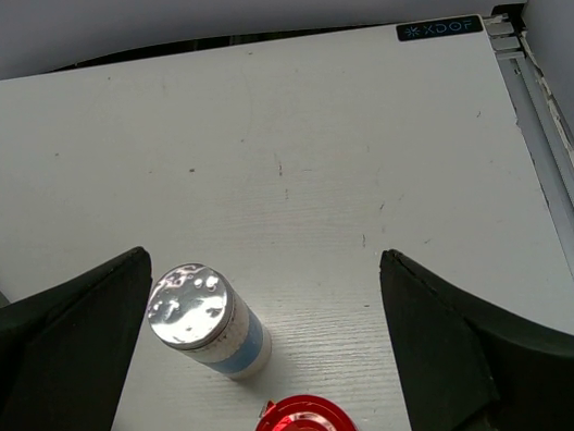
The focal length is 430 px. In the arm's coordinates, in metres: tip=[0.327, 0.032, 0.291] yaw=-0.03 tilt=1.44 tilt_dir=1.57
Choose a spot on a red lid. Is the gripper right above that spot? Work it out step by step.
Red lid: pixel (302, 430)
Going straight down, the gripper lands at: (332, 387)
Gap right in the image: about -0.008 m
Gap up in the image: about -0.044 m
Image right, in the arm's axes = (cos(yaw), sin(yaw)) = (cos(-0.03), sin(-0.03)) = (1.000, -0.030)
Image up, in the arm's axes = (-sin(yaw), cos(yaw)) = (0.030, 1.000)
Move = gap right * image right + gap up * image up = -0.008 * (1.000, -0.030) + (-0.044) * (0.030, 1.000) = (-0.009, -0.044) m
Target = tip + move = (0.327, 0.032) + (-0.009, -0.044) = (0.318, -0.012) m
Length of the move = sqrt((-0.009)^2 + (-0.044)^2) = 0.045 m
Lined up (within 0.02 m)? 0.045 >= 0.02, so no
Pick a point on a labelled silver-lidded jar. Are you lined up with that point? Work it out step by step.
Labelled silver-lidded jar: pixel (199, 316)
Going straight down, the gripper lands at: (332, 387)
Gap right in the image: about -0.074 m
Gap up in the image: about 0.022 m
Image right, in the arm's axes = (cos(yaw), sin(yaw)) = (cos(-0.03), sin(-0.03)) = (1.000, -0.030)
Image up, in the arm's axes = (-sin(yaw), cos(yaw)) = (0.030, 1.000)
Move = gap right * image right + gap up * image up = -0.074 * (1.000, -0.030) + 0.022 * (0.030, 1.000) = (-0.073, 0.024) m
Target = tip + move = (0.327, 0.032) + (-0.073, 0.024) = (0.254, 0.056) m
Length of the move = sqrt((-0.073)^2 + 0.024^2) = 0.077 m
Lined up (within 0.02 m)? 0.077 >= 0.02, so no
